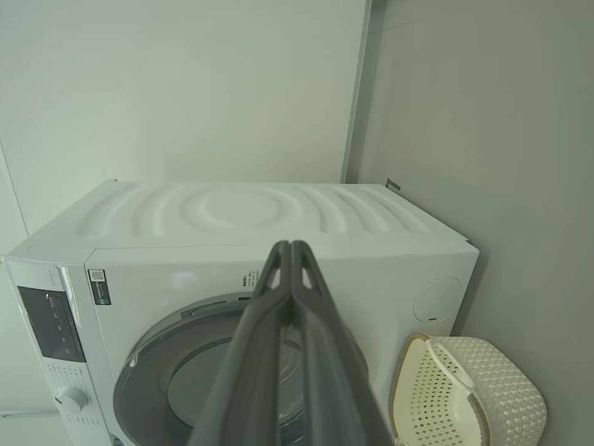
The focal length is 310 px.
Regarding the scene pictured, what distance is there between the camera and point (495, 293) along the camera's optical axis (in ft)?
1.710

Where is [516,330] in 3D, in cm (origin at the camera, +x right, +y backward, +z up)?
(34.4, -47.3, -16.8)

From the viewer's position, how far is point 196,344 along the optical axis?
1.635ft

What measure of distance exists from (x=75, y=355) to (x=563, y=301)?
0.807 m

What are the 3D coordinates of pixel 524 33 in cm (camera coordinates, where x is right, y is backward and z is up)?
(36.3, -51.0, 30.3)

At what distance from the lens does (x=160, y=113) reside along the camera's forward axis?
3.075ft

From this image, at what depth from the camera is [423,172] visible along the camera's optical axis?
0.746 m

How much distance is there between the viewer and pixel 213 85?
0.944 meters

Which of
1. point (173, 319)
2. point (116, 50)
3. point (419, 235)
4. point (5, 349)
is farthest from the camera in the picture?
point (5, 349)

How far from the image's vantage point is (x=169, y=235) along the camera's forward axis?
55.1 cm

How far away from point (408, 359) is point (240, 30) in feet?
3.176

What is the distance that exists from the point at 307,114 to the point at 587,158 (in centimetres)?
74.3

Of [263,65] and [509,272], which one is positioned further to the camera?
[263,65]

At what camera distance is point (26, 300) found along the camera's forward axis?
0.497 meters

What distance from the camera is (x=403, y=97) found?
859 millimetres

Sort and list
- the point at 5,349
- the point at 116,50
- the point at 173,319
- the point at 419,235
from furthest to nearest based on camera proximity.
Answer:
the point at 5,349, the point at 116,50, the point at 419,235, the point at 173,319

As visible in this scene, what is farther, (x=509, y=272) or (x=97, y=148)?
(x=97, y=148)

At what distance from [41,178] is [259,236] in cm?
84.1

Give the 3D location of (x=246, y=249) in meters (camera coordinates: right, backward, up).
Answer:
(-0.089, -0.525, -0.046)

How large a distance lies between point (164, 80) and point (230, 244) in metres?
0.657

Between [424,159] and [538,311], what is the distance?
0.412 metres

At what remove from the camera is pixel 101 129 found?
0.917 m

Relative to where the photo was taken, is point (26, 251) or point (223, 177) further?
point (223, 177)
